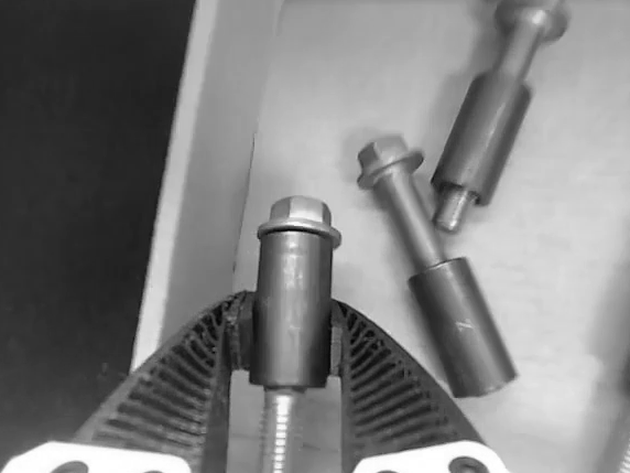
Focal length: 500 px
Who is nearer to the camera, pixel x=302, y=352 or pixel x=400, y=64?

Pixel x=302, y=352 and pixel x=400, y=64 differ in depth, and the closer of them is pixel x=302, y=352.

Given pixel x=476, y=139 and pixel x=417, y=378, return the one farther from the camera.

Ranking pixel x=476, y=139 and pixel x=417, y=378 by depth, the farther comes out as pixel x=476, y=139.

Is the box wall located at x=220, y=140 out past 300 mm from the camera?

nope

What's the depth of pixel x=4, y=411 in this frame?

Pixel x=4, y=411 lies at roughly 162 mm from the camera.

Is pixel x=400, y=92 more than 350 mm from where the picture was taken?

nope

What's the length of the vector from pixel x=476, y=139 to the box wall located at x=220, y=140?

The actual distance between pixel x=476, y=139 and the box wall located at x=220, y=140 is close to 70 mm.

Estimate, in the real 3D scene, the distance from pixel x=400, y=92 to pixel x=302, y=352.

Measured point to point, pixel x=400, y=92 and pixel x=302, y=352 are 88 mm apart.

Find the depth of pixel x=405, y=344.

Measured from the camera, pixel x=405, y=344 is 142 mm away.

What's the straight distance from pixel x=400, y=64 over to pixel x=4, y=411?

distance from pixel x=400, y=64 to pixel x=4, y=411 is roughly 170 mm

